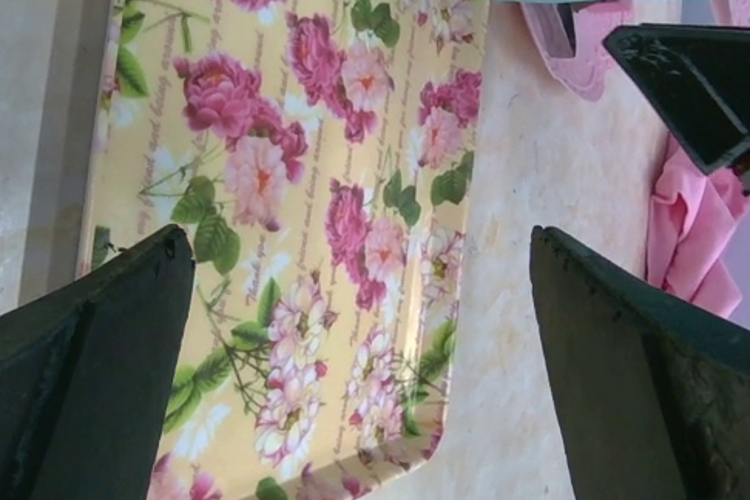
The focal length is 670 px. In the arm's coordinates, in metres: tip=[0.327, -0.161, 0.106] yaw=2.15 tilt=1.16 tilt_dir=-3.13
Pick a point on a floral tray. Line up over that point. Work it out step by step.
Floral tray: pixel (297, 31)
Where the gripper would land: (132, 220)
Gap right in the image ≈ 0.069 m
Gap up in the image ≈ 0.069 m
Image right, in the arm's axes = (cos(yaw), sin(yaw)) = (cos(2.15), sin(2.15)) = (-0.547, 0.837)
Image up, in the arm's axes = (-sin(yaw), cos(yaw)) = (-0.837, -0.547)
Move = gap right * image right + gap up * image up = 0.069 * (-0.547, 0.837) + 0.069 * (-0.837, -0.547) = (-0.095, 0.020) m
Goal = tip + move = (0.327, -0.161) + (-0.095, 0.020) = (0.232, -0.141) m
Distance to move = sqrt((-0.095)^2 + 0.020^2) = 0.097 m
Already lined up (within 0.02 m)? 0.097 >= 0.02, so no
